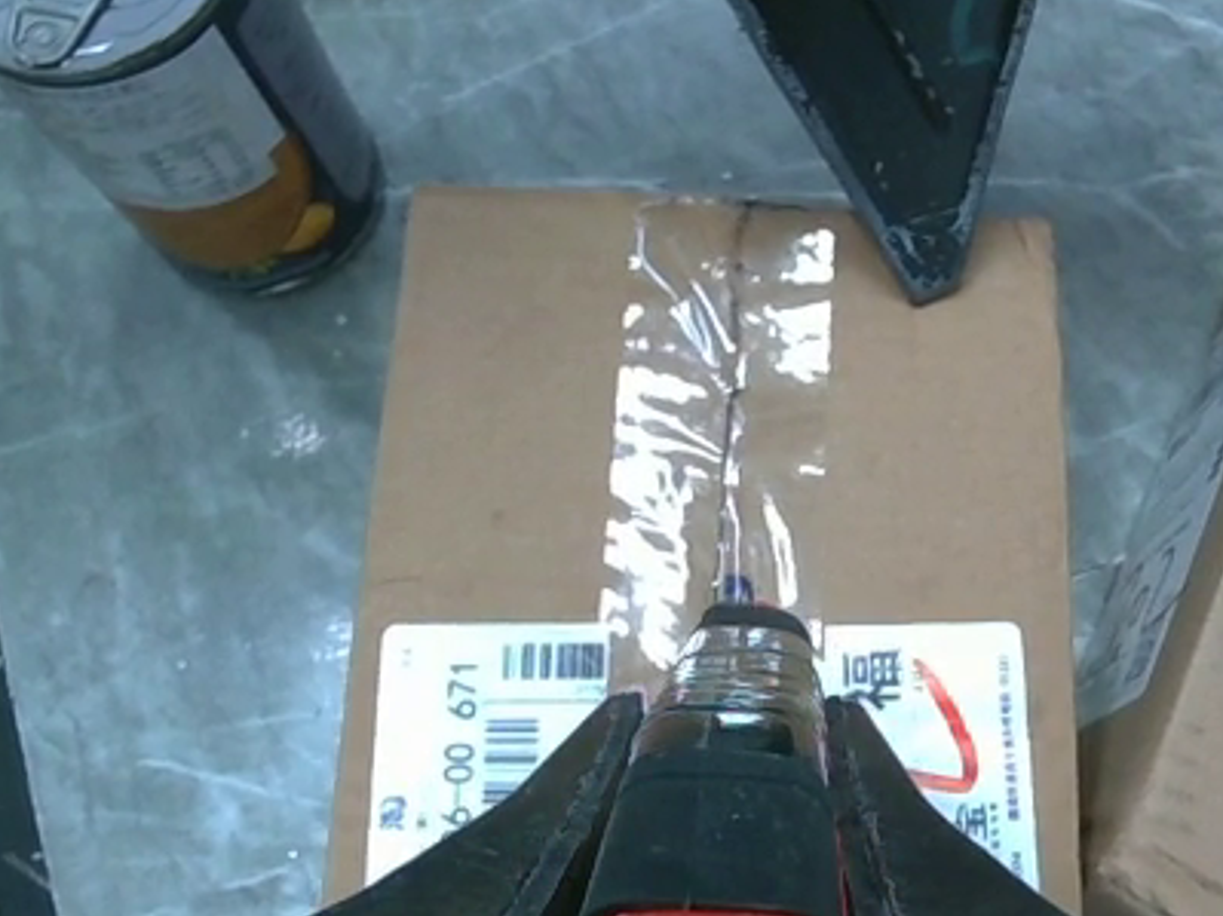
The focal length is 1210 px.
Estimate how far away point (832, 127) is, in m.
0.247
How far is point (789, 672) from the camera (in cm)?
14.8
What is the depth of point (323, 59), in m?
0.323
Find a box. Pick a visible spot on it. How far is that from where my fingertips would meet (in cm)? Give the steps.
Where the fingertips would meet: pixel (731, 728), depth ~ 14.9 cm
Box: pixel (660, 399), depth ~ 26.1 cm
Ahead = object depth - fingertip depth = 26.1 - 14.9 = 11.2 cm
Right of the fingertips ~ -1.9 cm
Down from the fingertips ~ -5.7 cm
Straight-line distance = sqrt(ahead**2 + right**2 + down**2) = sqrt(11.2**2 + (-1.9)**2 + (-5.7)**2) = 12.7 cm
